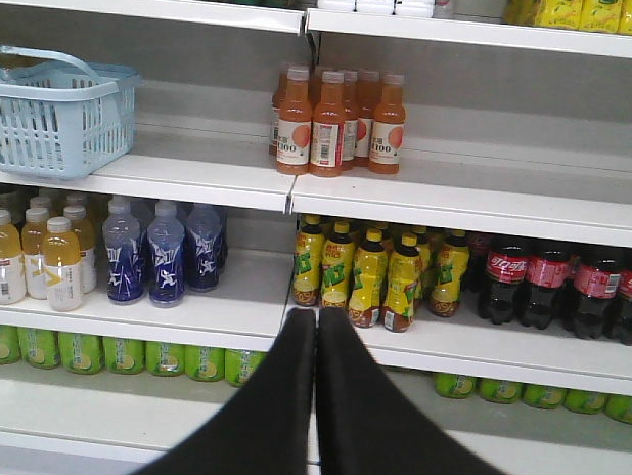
distance from camera to the spot at pixel (243, 421): 7.3 cm.
the spot at pixel (116, 108) camera depth: 90.8 cm.
the spot at pixel (572, 457) / the spot at pixel (116, 108) distance: 117.1 cm.
the spot at pixel (548, 332) depth from viewpoint: 109.7 cm.
distance from camera to the spot at pixel (615, 265): 101.9 cm.
